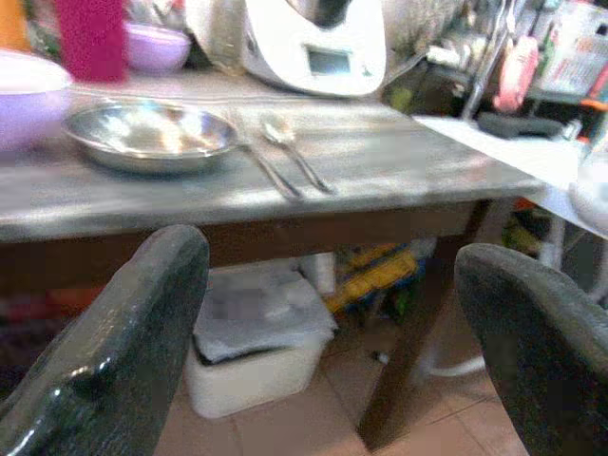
Operator: how far away is pixel (x=332, y=85) from the camera in this shot
Reply in plain English.
Robot: About 0.764 metres.
Operator: Where in the image can you see any spoons?
Robot: (x=276, y=131)
Operator: Where in the image can you see the steel bowl?
Robot: (x=148, y=134)
Operator: Quick one: depth of pixel (x=103, y=80)? Reply in plain English.
Robot: The depth is 0.582 metres.
